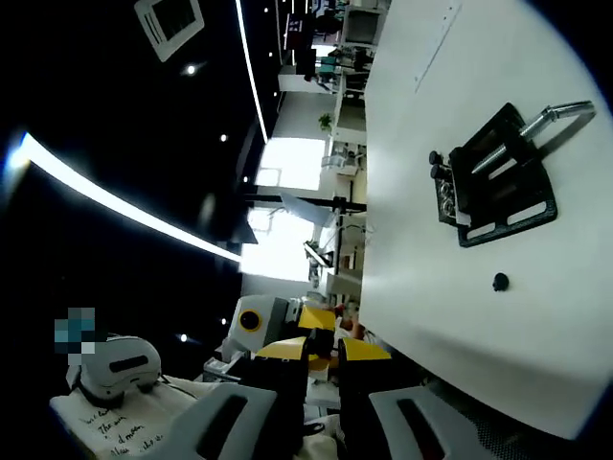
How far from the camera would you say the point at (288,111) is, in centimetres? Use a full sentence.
From where the picture was taken, the point at (288,111) is about 433.6 centimetres away.

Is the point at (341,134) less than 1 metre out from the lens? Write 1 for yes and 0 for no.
0

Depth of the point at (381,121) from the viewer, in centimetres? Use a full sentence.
In this image, the depth of the point at (381,121) is roughly 63.0 centimetres.

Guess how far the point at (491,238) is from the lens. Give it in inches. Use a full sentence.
The depth of the point at (491,238) is 6.7 inches.

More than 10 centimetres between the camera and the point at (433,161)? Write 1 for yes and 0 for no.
1

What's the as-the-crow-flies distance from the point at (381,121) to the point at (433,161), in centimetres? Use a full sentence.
From the point at (381,121) to the point at (433,161) it is 56.3 centimetres.

